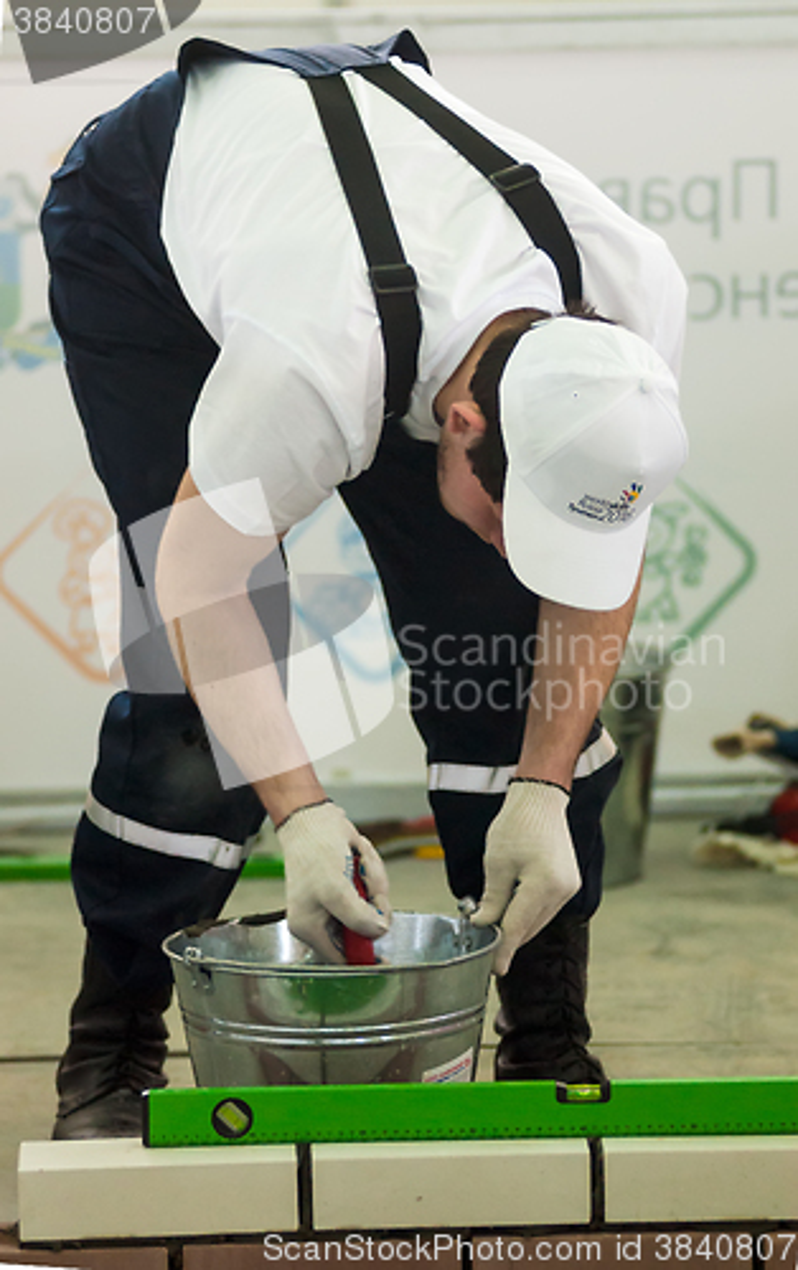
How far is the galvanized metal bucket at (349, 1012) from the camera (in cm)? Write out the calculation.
Opposite edges: (176, 998), (487, 998)
Real size ≈ 28.9 cm
Size in pixels = 487 - 176 = 311 px
Focal length ≈ 3420 px
Distance from the camera = focal length · real size / size in pixels = 3420 · 28.9 / 311 = 317.8 cm
